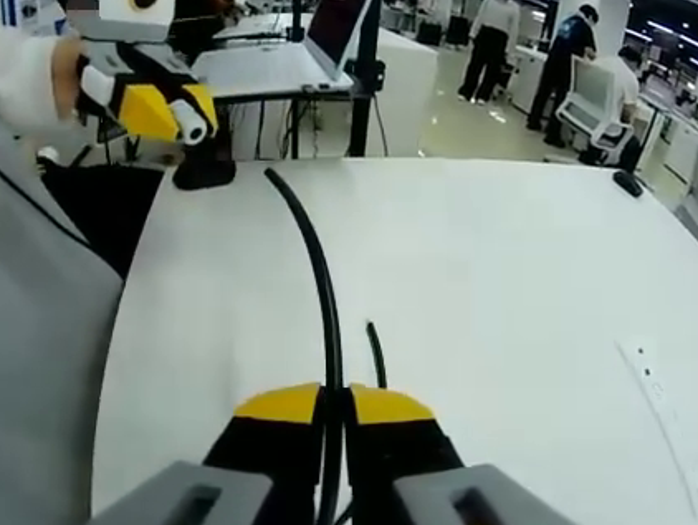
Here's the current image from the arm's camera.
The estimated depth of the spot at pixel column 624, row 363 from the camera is 31.5 cm.
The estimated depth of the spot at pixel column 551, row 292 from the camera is 39.7 cm.
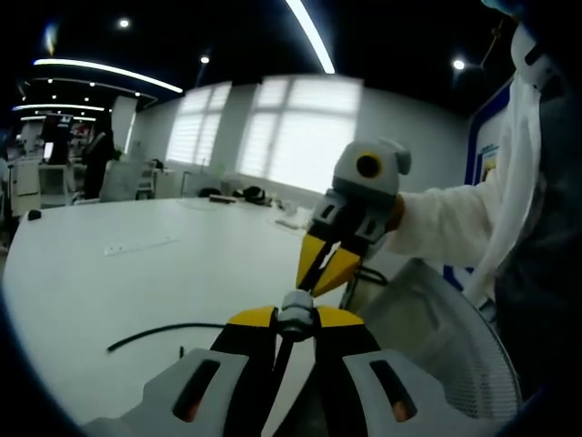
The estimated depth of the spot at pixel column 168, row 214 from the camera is 82.4 cm.
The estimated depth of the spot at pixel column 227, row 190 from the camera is 194.4 cm.
